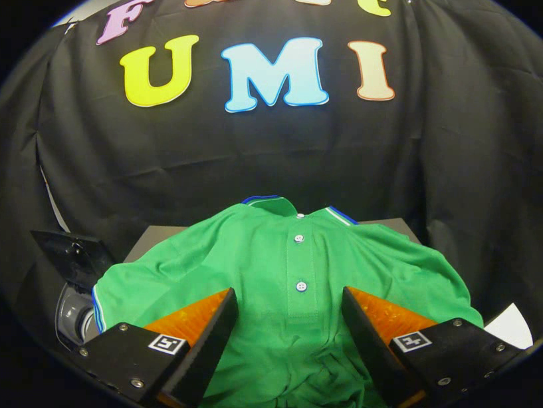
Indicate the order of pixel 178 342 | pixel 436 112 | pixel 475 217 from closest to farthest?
pixel 178 342 < pixel 475 217 < pixel 436 112

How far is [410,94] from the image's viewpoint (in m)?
0.61

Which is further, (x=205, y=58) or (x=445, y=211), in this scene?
(x=445, y=211)

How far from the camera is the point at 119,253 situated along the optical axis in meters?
0.78

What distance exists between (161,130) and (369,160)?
776mm

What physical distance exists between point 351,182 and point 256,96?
49.9cm

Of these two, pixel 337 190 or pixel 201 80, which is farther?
pixel 337 190

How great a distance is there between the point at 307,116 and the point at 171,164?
1.689 feet

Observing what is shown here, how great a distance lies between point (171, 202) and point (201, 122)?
353mm

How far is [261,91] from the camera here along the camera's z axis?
63.1cm

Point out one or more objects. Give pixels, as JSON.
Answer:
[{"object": "green shirt", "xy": [288, 265]}]

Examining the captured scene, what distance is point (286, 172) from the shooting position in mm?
763

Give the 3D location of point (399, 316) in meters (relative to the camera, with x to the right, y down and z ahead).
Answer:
(0.069, 0.073, 0.090)

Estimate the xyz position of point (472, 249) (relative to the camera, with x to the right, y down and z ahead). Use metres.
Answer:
(0.722, 0.197, 0.522)

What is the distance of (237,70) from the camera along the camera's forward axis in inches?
23.41

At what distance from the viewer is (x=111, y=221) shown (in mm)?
727

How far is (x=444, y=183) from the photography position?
0.61m

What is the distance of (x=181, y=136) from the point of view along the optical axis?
0.69 m
